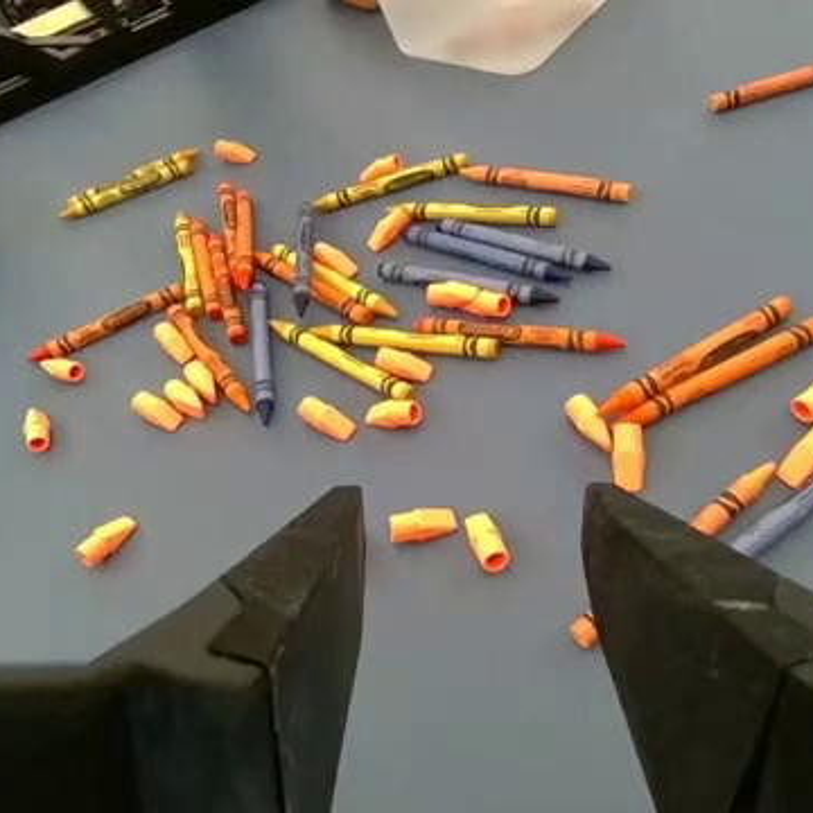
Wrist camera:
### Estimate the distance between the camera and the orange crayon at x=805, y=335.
About 28.0 cm

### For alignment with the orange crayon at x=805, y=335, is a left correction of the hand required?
No

